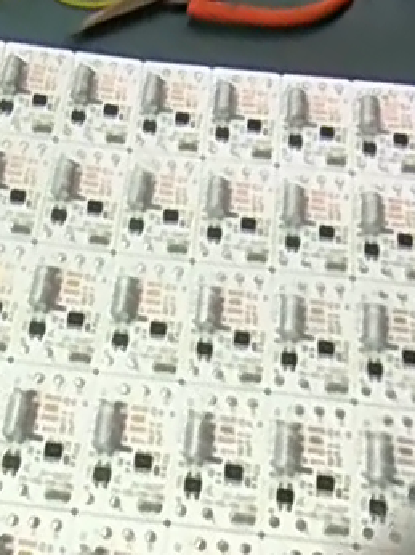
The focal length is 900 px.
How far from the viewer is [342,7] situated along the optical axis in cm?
34.2

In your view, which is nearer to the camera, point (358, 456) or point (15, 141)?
point (358, 456)

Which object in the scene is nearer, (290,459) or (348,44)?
(290,459)

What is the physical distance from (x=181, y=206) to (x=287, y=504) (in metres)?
0.099

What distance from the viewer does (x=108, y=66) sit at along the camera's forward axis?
322 millimetres

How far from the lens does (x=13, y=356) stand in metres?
0.270

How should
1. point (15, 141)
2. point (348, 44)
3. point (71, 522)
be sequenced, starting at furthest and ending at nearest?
point (348, 44), point (15, 141), point (71, 522)

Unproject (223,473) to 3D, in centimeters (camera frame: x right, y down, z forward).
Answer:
(0.4, 5.4, 26.2)

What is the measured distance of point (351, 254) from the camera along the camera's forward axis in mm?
296

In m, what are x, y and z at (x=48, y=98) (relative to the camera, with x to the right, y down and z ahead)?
(-0.056, -0.063, 0.312)

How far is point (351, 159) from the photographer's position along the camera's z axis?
31.2 cm

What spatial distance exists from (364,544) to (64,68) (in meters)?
0.185

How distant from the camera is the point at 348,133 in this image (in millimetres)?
316

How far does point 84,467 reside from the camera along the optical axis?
259mm

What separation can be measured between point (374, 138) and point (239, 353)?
9.4 centimetres

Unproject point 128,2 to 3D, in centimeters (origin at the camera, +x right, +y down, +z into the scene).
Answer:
(-3.0, -10.4, 33.1)

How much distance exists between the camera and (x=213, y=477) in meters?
0.261

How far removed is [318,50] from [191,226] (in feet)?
0.298

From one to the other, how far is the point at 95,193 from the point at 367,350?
0.101 meters

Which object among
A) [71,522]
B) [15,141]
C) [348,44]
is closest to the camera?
[71,522]

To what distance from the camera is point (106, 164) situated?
1.000 ft

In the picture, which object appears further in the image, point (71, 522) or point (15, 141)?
point (15, 141)

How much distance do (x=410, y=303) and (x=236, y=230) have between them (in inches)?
2.35
